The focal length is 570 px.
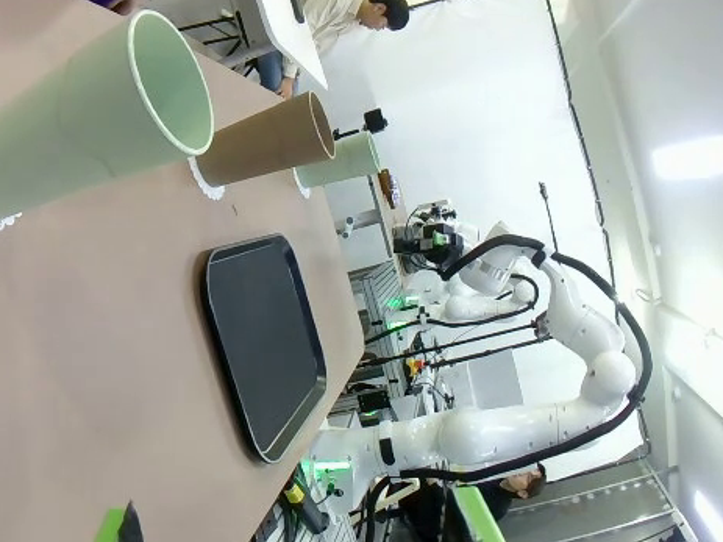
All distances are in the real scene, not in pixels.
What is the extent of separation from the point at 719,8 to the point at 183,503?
3313 millimetres

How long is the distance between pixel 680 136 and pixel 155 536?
12.370ft

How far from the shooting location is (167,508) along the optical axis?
428 millimetres

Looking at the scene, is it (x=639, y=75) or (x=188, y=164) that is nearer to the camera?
(x=188, y=164)

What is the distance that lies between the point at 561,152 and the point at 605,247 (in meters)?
0.75

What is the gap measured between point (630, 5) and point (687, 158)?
1.12 m

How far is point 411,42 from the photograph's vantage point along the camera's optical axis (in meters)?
3.54

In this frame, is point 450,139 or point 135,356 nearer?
point 135,356

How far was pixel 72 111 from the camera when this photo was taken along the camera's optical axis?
0.829ft

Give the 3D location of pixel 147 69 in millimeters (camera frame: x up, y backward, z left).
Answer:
(123, -307, 124)

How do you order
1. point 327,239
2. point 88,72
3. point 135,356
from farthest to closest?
point 327,239 > point 135,356 > point 88,72

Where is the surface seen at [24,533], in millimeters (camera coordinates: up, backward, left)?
(-156, -270, 199)

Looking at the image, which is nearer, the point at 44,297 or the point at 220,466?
the point at 44,297

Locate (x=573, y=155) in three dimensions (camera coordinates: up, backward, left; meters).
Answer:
(0.810, -3.710, -1.479)

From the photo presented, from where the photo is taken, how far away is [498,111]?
143.17 inches

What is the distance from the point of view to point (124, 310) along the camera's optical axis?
45.6cm

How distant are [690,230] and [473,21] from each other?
1986mm

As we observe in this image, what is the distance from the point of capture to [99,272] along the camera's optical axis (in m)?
0.43

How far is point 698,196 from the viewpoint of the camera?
3.16 metres

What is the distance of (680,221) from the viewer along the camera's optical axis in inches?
136.51

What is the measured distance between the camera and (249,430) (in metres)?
0.62

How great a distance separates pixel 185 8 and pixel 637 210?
3.46 m

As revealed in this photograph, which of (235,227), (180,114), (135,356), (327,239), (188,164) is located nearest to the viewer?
(180,114)
